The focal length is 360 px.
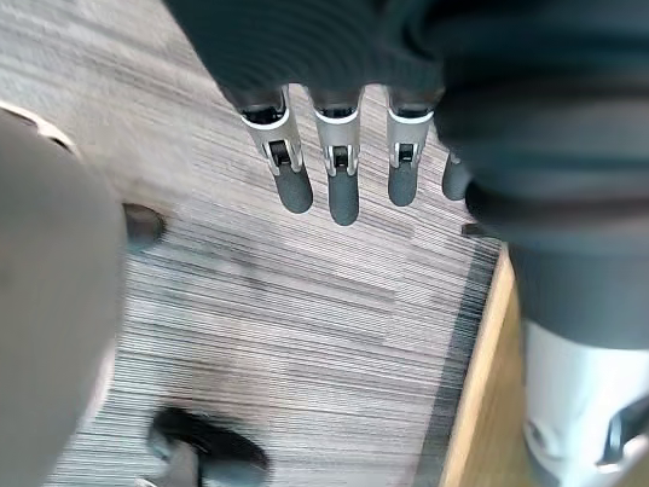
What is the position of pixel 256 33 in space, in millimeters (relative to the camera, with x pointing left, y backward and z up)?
(12, -71, 38)

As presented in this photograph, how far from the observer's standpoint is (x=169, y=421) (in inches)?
20.23

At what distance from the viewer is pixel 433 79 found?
2.64 inches

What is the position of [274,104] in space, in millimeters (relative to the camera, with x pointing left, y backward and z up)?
(13, -105, 38)

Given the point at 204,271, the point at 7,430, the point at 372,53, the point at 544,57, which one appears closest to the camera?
the point at 544,57

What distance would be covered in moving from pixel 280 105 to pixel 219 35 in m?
0.039

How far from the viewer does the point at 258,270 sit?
539 mm

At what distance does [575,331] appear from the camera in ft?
0.175

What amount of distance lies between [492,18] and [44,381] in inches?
7.70

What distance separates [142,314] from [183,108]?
0.276m

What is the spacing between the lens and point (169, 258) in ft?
1.658

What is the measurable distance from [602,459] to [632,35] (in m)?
0.066

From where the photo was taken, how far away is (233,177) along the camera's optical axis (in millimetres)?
525

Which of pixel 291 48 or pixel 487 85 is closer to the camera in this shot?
pixel 487 85

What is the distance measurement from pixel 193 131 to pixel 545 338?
0.521 m

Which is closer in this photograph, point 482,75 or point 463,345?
point 482,75

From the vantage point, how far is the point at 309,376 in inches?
22.43

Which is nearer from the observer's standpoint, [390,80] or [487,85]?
[487,85]

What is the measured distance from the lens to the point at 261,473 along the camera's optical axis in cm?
53.7

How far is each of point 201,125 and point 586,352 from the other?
528mm

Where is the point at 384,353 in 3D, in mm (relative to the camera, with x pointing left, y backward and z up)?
(-105, -610, -191)

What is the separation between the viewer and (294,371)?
56.2 centimetres

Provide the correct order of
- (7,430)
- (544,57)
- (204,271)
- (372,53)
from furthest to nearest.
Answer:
(204,271) → (7,430) → (372,53) → (544,57)
